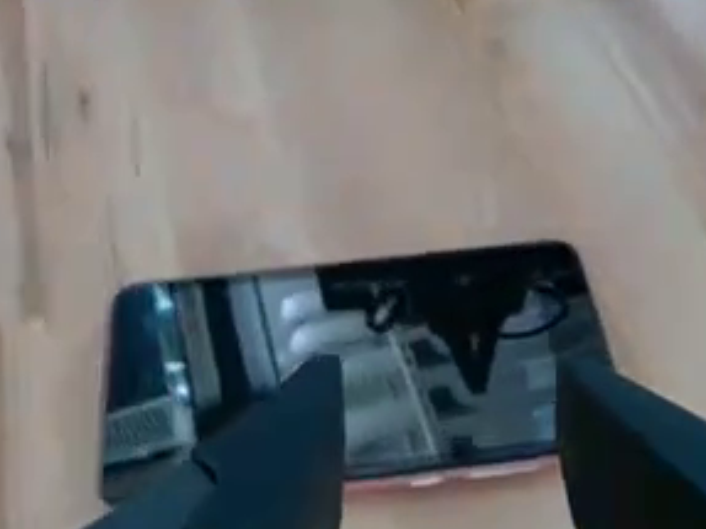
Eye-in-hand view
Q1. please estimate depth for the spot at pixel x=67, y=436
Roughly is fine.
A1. About 23 centimeters

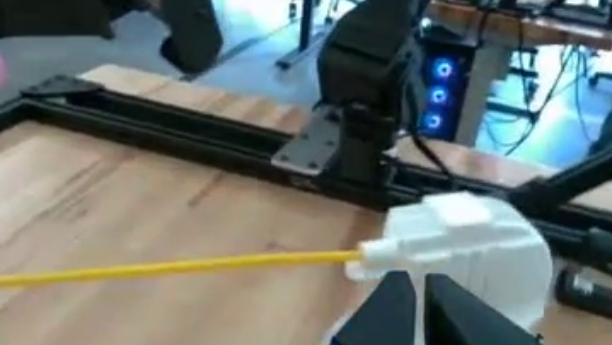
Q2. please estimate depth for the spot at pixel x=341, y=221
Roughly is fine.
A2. About 50 centimeters

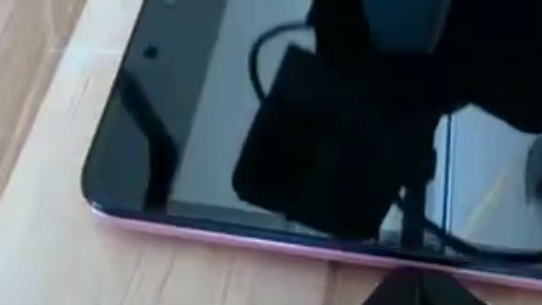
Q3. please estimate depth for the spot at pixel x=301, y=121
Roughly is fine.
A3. About 12 centimeters

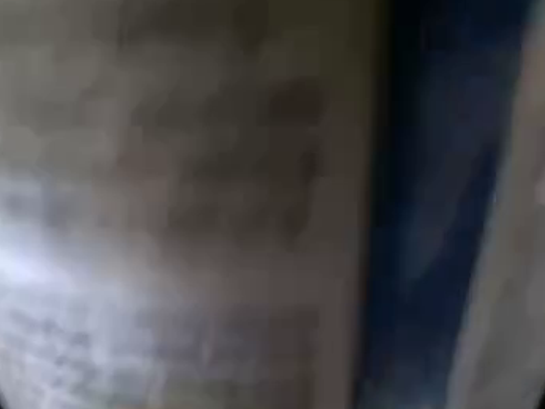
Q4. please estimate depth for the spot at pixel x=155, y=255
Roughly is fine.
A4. About 5 centimeters

